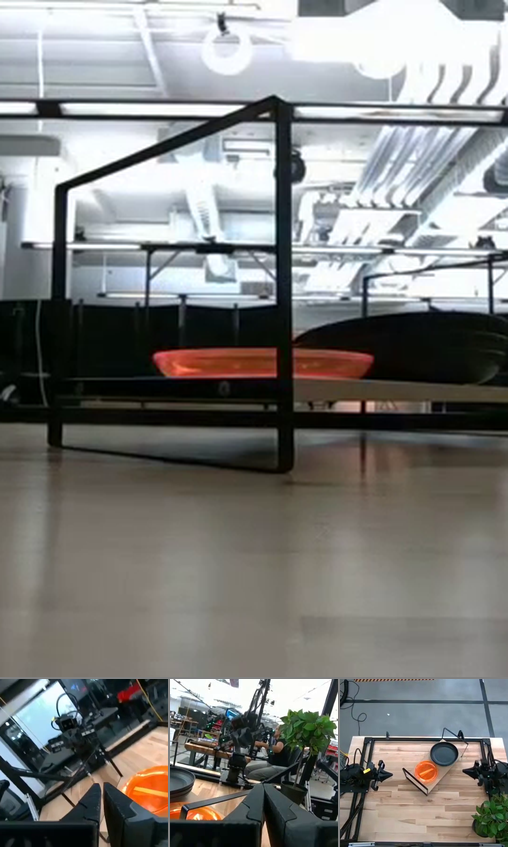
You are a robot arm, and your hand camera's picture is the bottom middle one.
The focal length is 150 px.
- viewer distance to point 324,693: 4.2 m
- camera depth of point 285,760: 2.2 m
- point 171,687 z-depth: 4.5 m
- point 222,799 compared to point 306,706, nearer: Point 222,799
